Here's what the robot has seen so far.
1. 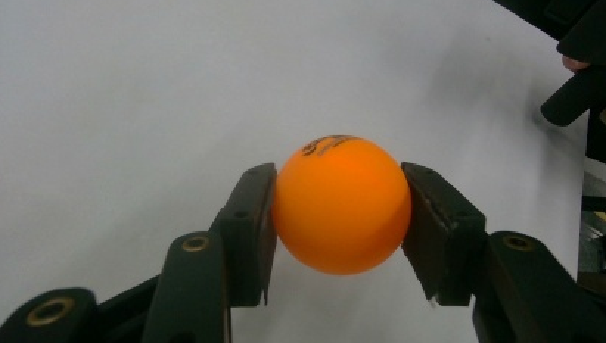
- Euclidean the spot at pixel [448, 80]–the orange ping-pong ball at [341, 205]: 23.3 centimeters
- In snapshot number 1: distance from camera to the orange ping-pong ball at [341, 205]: 7.1 centimeters
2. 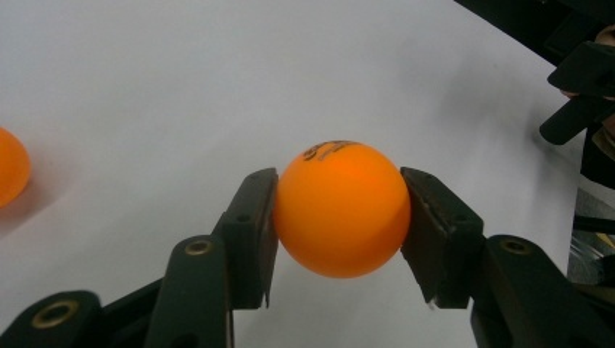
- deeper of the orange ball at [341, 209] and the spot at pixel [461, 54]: The spot at pixel [461, 54]
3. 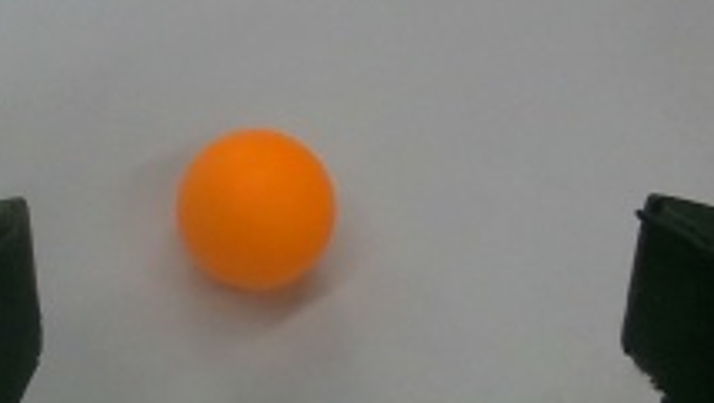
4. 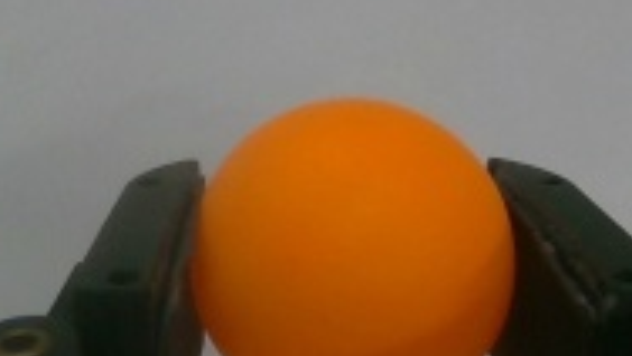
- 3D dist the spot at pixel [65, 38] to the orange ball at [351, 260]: 13.4 centimeters
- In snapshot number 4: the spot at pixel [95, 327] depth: 6.3 centimeters
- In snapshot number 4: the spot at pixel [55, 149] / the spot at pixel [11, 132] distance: 1.1 centimeters
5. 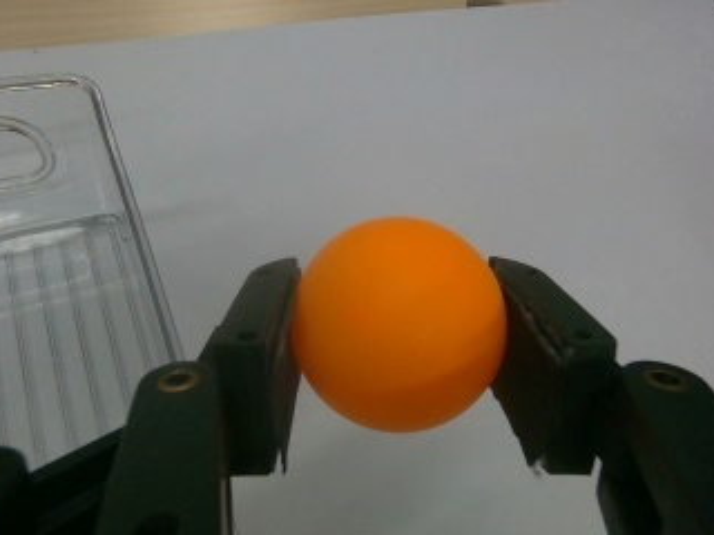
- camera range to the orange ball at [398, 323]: 6.8 centimeters
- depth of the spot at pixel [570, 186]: 29.7 centimeters
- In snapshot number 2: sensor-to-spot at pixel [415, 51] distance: 30.8 centimeters
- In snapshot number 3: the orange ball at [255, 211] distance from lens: 16.7 centimeters
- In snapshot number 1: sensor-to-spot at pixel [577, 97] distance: 23.5 centimeters
